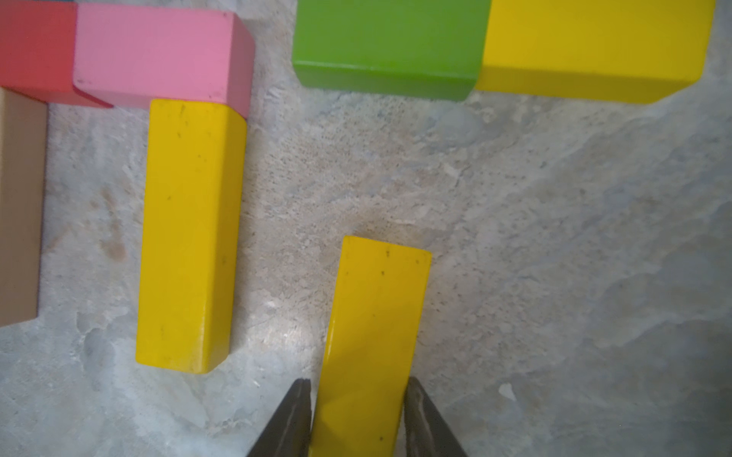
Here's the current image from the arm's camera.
dist the surface at (382, 372) to the surface at (110, 305)? -> Roughly 12.3 cm in a straight line.
Would you say the surface at (382, 372) lies more than 11 cm from where the camera is? Yes or no? -> No
i need the depth for the surface at (509, 371) -> Approximately 9.8 cm.
which is nearer, the surface at (110, 305) or the surface at (571, 183) -> It looks like the surface at (571, 183) is nearer.
